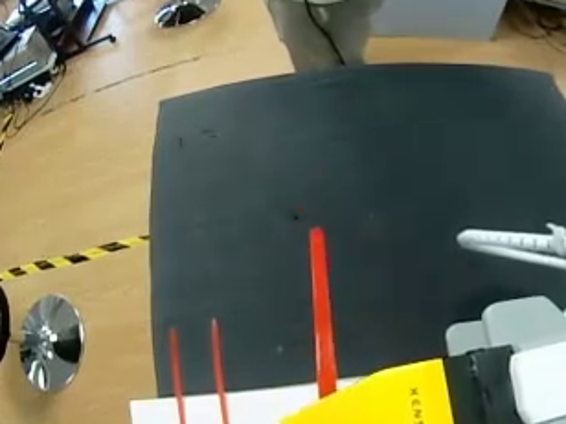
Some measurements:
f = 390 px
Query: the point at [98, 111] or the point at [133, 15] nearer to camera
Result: Looking at the point at [98, 111] and the point at [133, 15], what sits nearer the lens is the point at [98, 111].
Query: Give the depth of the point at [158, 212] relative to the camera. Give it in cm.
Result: The distance from the camera to the point at [158, 212] is 53.3 centimetres.
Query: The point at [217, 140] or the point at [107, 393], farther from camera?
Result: Ranking the point at [217, 140] and the point at [107, 393] by depth, the farther comes out as the point at [107, 393].
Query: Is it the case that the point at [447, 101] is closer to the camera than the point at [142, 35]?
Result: yes
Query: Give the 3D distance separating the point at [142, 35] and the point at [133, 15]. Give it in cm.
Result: The point at [133, 15] lies at a distance from the point at [142, 35] of about 31.3 centimetres.
